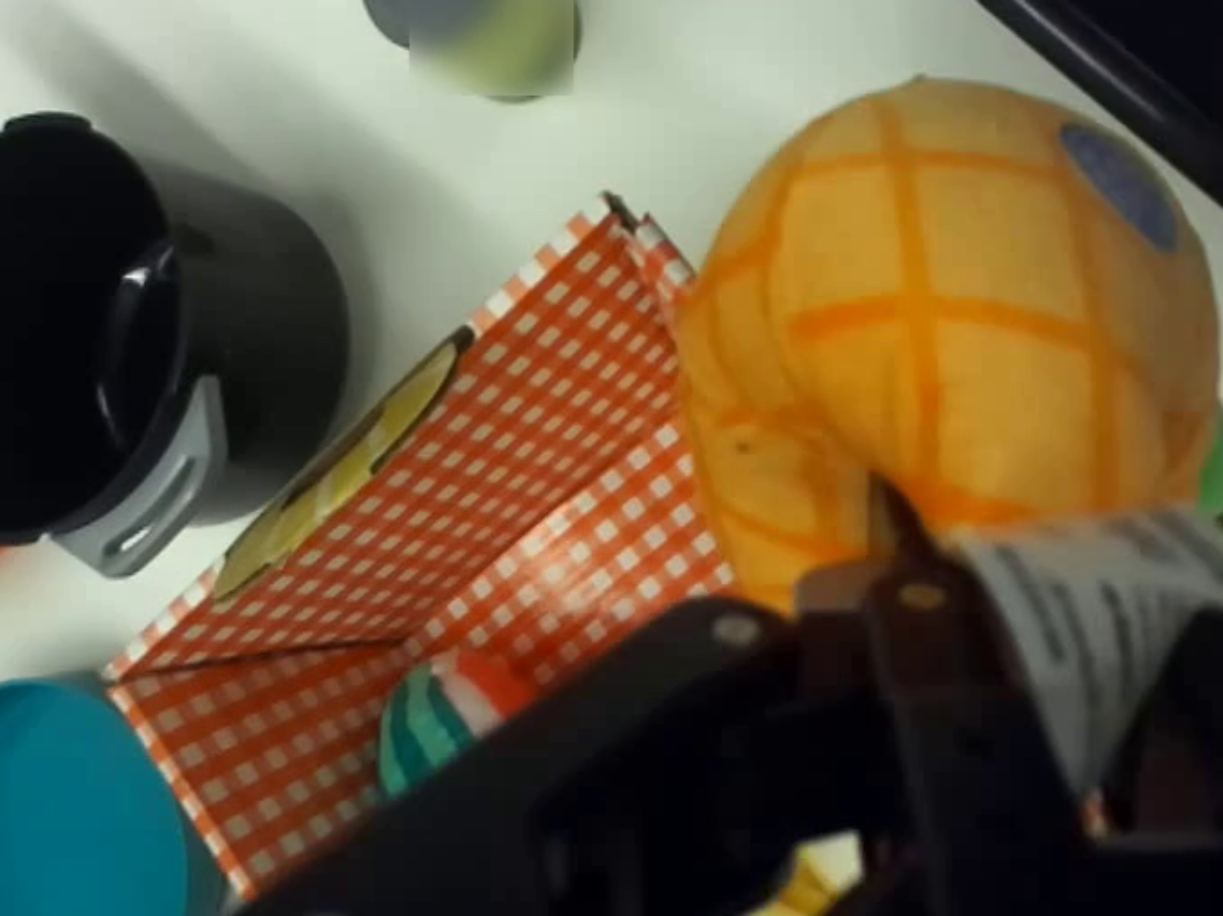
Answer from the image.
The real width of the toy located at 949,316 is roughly 6 centimetres.
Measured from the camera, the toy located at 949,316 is 14 centimetres away.
